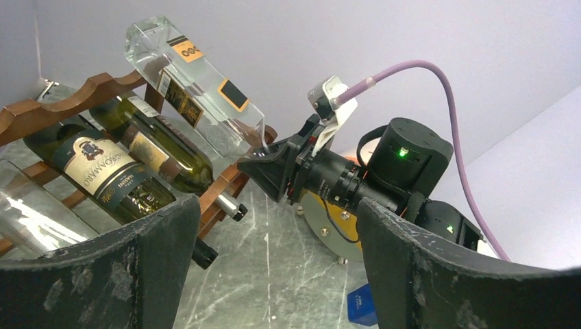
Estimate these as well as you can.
[request] To push the wine bottle at 126,116 toward the gripper, which side of it should your hand go on, right or left, as seen from the camera?
[reply] left
[request] Someone who gets it wrong says the wine bottle at 126,116 is on which side of the gripper in the camera view, right or left?
[reply] right
